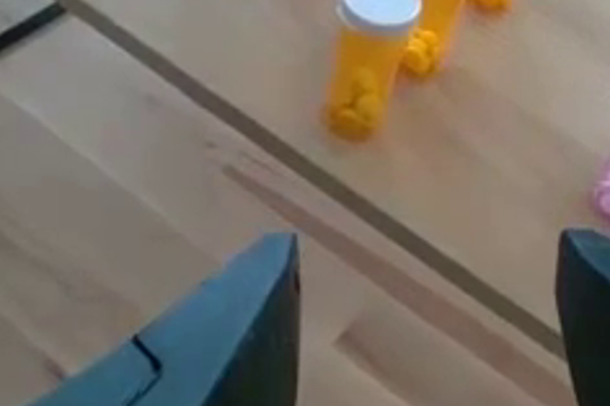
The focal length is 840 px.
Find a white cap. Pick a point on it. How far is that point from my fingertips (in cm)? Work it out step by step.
Where the fingertips would meet: pixel (443, 264), depth ≈ 10.9 cm
White cap: pixel (378, 6), depth ≈ 27.1 cm
Ahead = object depth − fingertip depth = 27.1 − 10.9 = 16.2 cm
Right of the fingertips ≈ -0.5 cm
Down from the fingertips ≈ -5.6 cm
Total distance = √(ahead² + right² + down²) = √(16.2² + (-0.5)² + (-5.6)²) = 17.1 cm
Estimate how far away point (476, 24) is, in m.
0.368
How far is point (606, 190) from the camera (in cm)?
30.9
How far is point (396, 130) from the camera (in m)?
0.321
